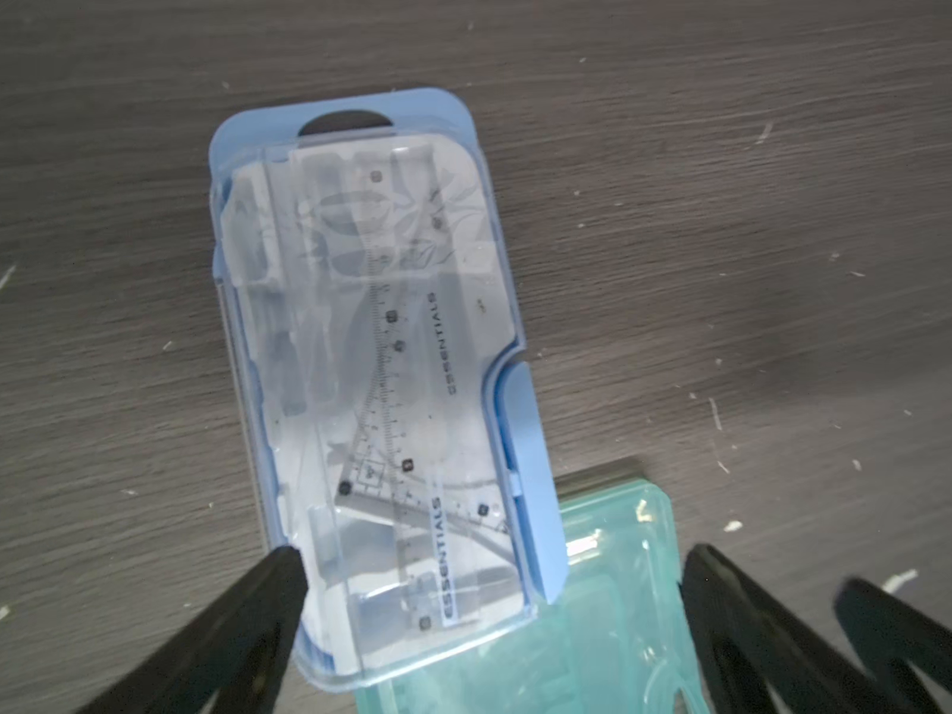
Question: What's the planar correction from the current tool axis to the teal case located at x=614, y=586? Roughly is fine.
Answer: 6 centimeters right, then 10 centimeters down

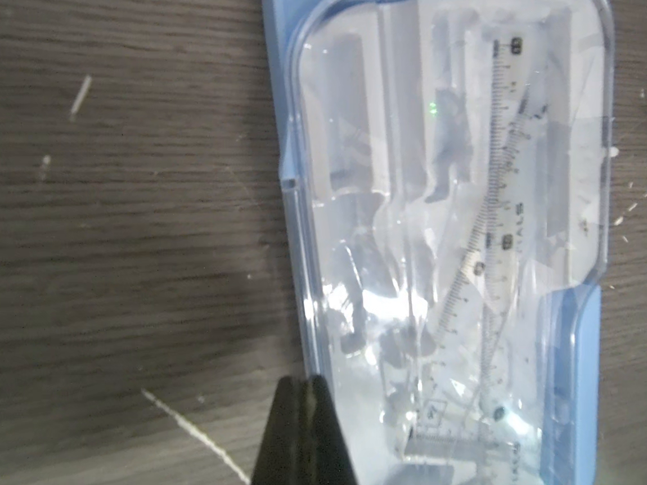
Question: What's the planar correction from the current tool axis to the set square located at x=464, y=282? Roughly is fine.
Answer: 5 centimeters right, then 2 centimeters up

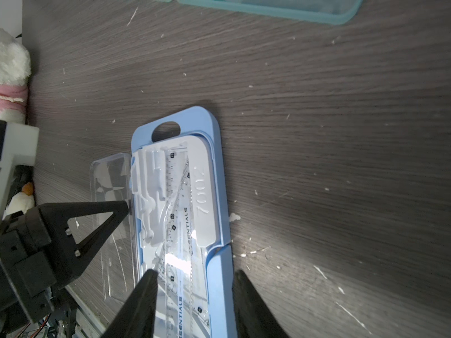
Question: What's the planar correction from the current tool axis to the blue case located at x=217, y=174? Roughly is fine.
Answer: 1 centimeter right, then 2 centimeters up

